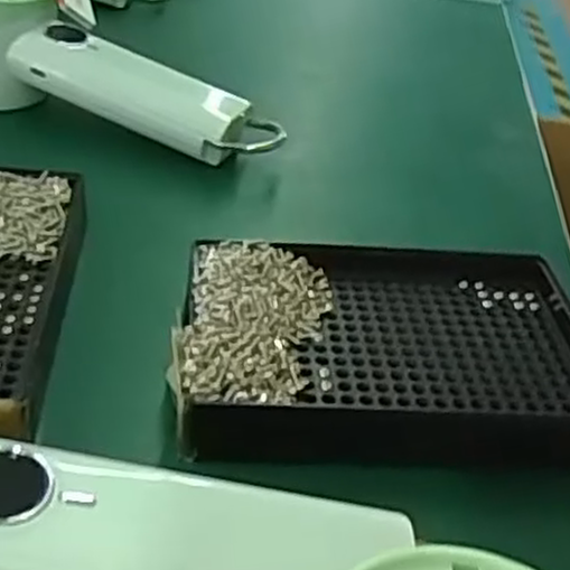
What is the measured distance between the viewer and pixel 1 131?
1.455 ft

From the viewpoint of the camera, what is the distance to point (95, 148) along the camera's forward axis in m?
0.438

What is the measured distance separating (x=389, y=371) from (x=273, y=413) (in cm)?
5.2

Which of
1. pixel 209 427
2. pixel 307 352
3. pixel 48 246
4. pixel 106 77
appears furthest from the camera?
pixel 106 77

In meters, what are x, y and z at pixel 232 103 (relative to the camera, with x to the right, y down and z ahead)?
(-0.026, -0.088, 0.418)

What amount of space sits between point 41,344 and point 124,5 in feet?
1.240

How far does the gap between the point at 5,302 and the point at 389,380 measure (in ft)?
0.442

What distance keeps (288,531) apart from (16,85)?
308mm

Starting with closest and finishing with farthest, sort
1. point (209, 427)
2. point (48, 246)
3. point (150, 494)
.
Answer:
point (150, 494) → point (209, 427) → point (48, 246)

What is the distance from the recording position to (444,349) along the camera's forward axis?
30.4 cm

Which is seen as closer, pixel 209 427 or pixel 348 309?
pixel 209 427

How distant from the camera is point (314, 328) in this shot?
303 millimetres

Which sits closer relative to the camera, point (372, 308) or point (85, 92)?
point (372, 308)

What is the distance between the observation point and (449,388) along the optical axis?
0.288 metres

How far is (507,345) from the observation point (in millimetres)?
310

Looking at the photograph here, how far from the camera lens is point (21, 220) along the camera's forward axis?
328 millimetres

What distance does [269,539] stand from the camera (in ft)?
0.693

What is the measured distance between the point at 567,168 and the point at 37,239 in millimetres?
1057

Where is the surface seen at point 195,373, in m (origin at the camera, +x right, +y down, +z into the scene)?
(-0.028, 0.027, 0.265)

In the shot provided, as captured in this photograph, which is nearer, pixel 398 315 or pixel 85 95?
pixel 398 315

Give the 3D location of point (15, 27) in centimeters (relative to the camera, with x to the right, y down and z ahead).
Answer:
(-13.2, -12.6, 41.7)

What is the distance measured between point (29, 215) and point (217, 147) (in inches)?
4.32

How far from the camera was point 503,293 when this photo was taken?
0.335 meters
